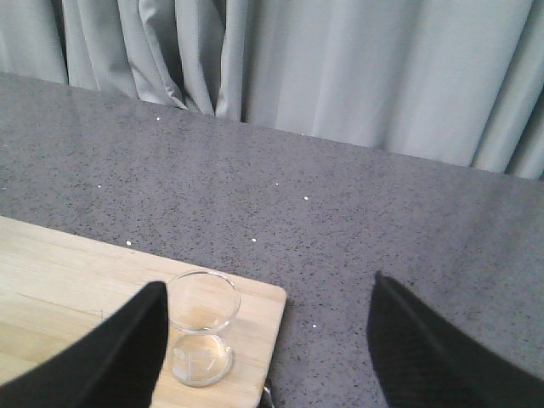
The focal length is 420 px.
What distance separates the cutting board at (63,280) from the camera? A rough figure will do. Approximately 33 cm.
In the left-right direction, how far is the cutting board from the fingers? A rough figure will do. Left: 16 cm.
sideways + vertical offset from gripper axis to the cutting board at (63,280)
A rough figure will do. Left: 16 cm, then down: 11 cm.
